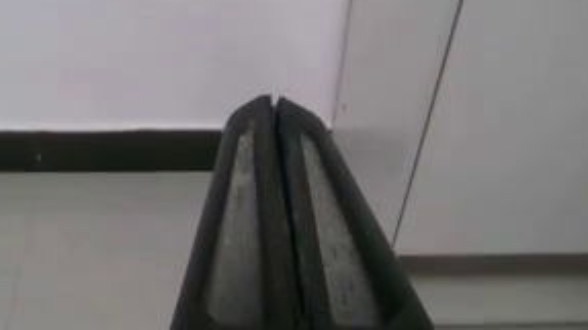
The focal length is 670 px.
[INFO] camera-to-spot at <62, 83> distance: 0.668 metres
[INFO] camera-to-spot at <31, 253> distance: 0.665 metres
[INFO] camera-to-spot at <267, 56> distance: 0.685 metres
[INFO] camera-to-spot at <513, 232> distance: 0.579 metres
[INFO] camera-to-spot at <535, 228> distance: 0.578 metres
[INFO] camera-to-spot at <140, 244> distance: 0.690 metres
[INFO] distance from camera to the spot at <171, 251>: 0.690 metres
